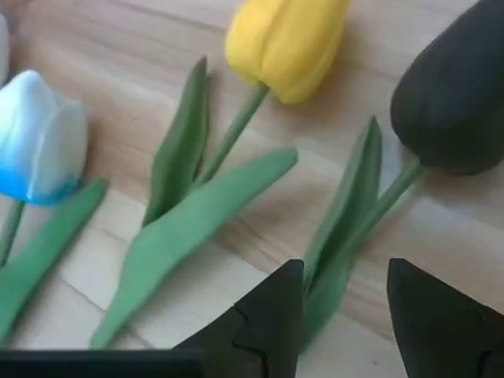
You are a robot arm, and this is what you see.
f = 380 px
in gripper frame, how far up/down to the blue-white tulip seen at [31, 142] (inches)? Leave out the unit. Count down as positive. -1.2
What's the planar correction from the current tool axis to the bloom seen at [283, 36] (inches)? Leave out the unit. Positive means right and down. (-0.7, -2.5)
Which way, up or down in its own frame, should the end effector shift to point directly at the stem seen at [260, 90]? up
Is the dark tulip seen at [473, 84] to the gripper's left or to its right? right
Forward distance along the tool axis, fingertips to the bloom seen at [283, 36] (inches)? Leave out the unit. 1.0
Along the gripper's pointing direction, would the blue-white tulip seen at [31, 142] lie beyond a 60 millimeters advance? No
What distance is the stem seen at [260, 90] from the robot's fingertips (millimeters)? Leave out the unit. 65
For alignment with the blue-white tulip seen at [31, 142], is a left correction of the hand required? Yes
